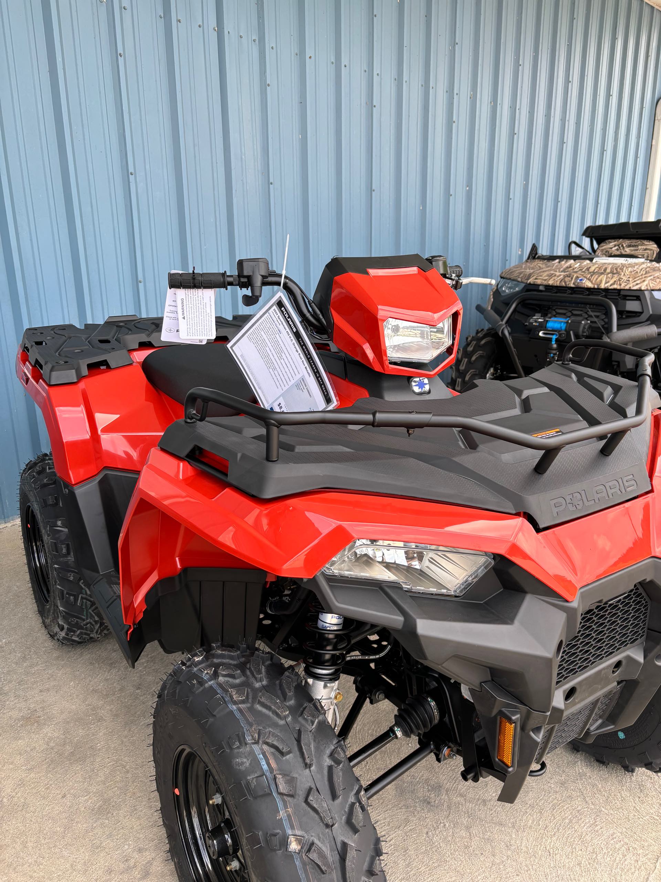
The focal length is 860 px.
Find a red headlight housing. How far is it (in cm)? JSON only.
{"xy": [390, 314], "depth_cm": 149.9}
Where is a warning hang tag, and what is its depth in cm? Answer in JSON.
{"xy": [281, 361], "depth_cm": 141.3}
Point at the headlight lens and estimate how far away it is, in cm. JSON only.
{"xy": [411, 565], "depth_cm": 123.9}
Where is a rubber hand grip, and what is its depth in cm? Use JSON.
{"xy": [197, 279], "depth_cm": 168.4}
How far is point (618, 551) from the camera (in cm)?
130.8
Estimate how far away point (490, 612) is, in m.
1.242
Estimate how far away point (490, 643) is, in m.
1.199
